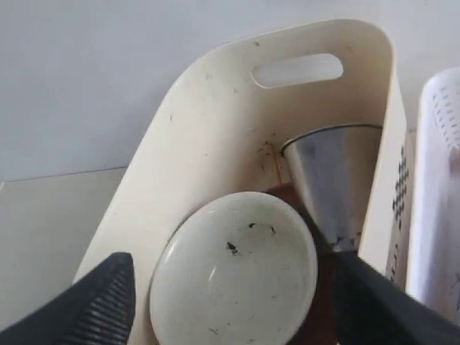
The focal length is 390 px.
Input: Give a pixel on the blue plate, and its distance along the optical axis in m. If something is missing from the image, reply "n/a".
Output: n/a
Input: Give the pixel coordinates of a steel cup. If something is missing from the image, reply "n/a".
Output: <335, 176>
Input: Point to the white speckled bowl. If something is missing from the image, reply "n/a".
Output: <234, 282>
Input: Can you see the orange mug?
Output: No
